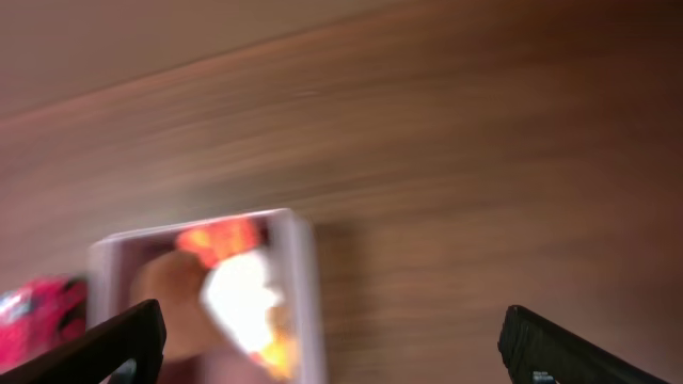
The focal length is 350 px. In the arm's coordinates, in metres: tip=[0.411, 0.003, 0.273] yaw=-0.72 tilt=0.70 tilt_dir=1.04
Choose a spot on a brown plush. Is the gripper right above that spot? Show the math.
Brown plush: pixel (169, 278)
Going straight down, the gripper lands at: (380, 291)
Error right in the image ≈ -0.196 m
Error up in the image ≈ 0.010 m
Image right, in the arm's axes = (cos(yaw), sin(yaw)) = (cos(-0.72), sin(-0.72)) = (0.752, -0.659)
Image up, in the arm's axes = (-sin(yaw), cos(yaw)) = (0.659, 0.752)
Move = error right × image right + error up × image up = -0.196 × (0.752, -0.659) + 0.010 × (0.659, 0.752) = (-0.141, 0.137) m
Goal = tip + move = (0.411, 0.003) + (-0.141, 0.137) = (0.270, 0.140) m
Distance to move = √((-0.141)² + 0.137²) = 0.197 m
Lined up (within 0.02 m)? 0.197 ≥ 0.02, so no
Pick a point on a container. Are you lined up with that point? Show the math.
Container: pixel (126, 250)
Going straight down, the gripper lands at: (380, 291)
Error right in the image ≈ -0.259 m
Error up in the image ≈ 0.039 m
Image right, in the arm's axes = (cos(yaw), sin(yaw)) = (cos(-0.72), sin(-0.72)) = (0.752, -0.659)
Image up, in the arm's axes = (-sin(yaw), cos(yaw)) = (0.659, 0.752)
Move = error right × image right + error up × image up = -0.259 × (0.752, -0.659) + 0.039 × (0.659, 0.752) = (-0.169, 0.200) m
Goal = tip + move = (0.411, 0.003) + (-0.169, 0.200) = (0.242, 0.203) m
Distance to move = √((-0.169)² + 0.200²) = 0.262 m
Lined up (within 0.02 m)? 0.262 ≥ 0.02, so no
